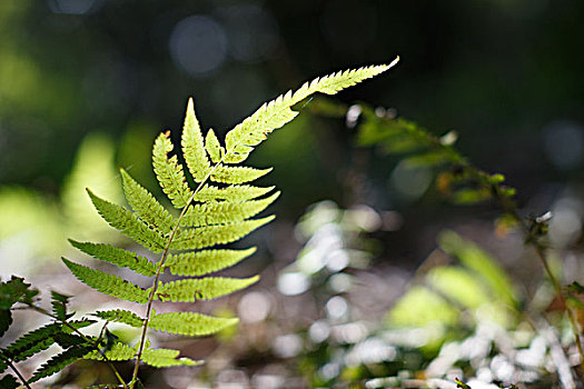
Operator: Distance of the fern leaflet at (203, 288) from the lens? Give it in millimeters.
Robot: Approx. 297 millimeters.
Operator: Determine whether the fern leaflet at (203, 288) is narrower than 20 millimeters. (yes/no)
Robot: Yes.
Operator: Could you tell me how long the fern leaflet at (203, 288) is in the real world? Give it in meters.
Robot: Approx. 0.047 meters.
